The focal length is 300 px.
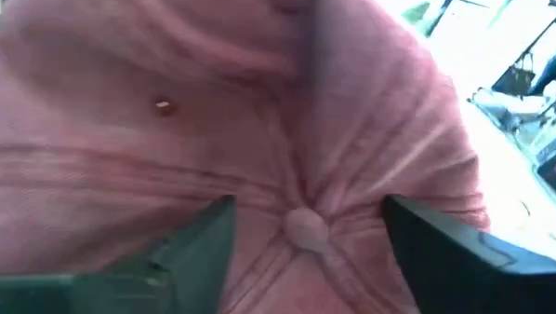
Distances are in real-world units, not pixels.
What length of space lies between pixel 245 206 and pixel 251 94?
0.139 ft

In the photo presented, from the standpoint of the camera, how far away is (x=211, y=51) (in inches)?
4.17

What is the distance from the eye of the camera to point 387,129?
10.9 centimetres

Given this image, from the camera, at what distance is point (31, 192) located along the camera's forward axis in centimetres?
10.0

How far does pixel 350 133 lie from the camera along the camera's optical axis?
0.110 metres

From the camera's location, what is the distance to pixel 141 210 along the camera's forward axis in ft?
0.343

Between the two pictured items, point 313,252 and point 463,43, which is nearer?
point 313,252

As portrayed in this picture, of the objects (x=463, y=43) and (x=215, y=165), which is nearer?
(x=215, y=165)

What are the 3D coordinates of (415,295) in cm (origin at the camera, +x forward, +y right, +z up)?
(8.6, 4.0, -4.0)

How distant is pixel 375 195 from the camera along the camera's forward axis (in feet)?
0.363

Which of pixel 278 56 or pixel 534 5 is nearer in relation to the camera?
pixel 278 56

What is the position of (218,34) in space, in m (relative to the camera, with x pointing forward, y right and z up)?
(0.106, -0.021, 0.043)

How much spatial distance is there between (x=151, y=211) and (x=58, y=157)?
0.117 feet

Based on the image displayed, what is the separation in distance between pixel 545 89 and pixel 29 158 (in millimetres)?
3577

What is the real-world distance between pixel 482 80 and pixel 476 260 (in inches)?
135.06

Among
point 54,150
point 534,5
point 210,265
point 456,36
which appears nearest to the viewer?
point 210,265

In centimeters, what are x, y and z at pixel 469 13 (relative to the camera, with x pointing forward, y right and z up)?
(252.8, 164.9, 123.7)

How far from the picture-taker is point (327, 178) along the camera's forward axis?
0.113 metres

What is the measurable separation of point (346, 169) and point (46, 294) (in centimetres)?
9.3

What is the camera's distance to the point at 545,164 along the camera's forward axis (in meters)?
2.245

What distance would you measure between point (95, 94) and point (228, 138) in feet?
0.162

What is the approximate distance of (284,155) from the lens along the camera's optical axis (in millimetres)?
119

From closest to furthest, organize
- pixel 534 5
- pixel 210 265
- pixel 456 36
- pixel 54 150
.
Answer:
pixel 210 265 < pixel 54 150 < pixel 534 5 < pixel 456 36
